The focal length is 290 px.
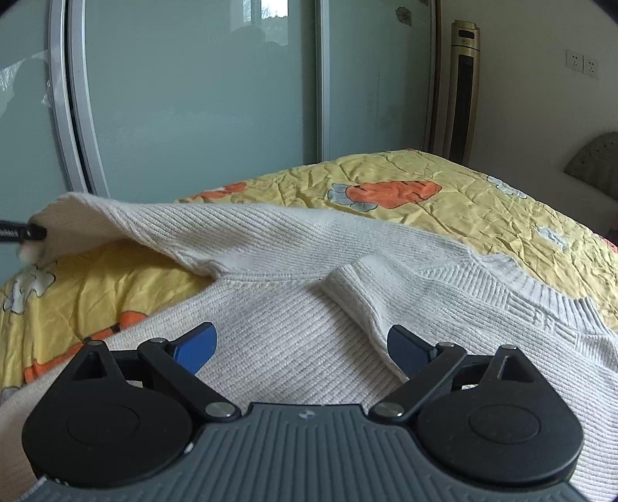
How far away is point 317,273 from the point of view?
24.3 centimetres

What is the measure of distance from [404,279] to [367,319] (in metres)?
0.06

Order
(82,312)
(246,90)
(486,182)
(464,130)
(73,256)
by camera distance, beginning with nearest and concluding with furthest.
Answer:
(82,312) < (73,256) < (486,182) < (246,90) < (464,130)

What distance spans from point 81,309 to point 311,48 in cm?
90.5

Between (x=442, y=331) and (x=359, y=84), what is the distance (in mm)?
980

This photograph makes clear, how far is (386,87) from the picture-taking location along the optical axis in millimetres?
980

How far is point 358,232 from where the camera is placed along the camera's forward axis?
298mm

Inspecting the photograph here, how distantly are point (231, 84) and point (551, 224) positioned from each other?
80.7 cm

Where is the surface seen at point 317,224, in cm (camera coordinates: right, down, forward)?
(1.2, -3.4, 28.8)

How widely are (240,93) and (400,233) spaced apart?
62.9cm

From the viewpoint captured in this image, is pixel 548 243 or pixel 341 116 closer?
pixel 548 243

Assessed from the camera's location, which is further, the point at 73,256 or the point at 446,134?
the point at 446,134

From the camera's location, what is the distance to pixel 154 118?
56.4 centimetres

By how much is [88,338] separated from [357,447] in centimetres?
23.7

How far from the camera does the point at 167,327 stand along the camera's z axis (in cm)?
19.1

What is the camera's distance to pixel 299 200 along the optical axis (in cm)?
39.0

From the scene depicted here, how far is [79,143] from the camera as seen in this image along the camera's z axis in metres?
0.46

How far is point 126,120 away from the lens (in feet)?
1.70

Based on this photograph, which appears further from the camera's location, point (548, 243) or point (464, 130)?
point (464, 130)

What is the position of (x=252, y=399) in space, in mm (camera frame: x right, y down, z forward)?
(-32, 84, 154)

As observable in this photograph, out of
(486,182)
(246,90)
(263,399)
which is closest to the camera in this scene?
(263,399)

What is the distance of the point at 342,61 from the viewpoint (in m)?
0.79

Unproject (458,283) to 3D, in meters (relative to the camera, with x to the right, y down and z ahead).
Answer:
(0.142, 0.023, 0.239)
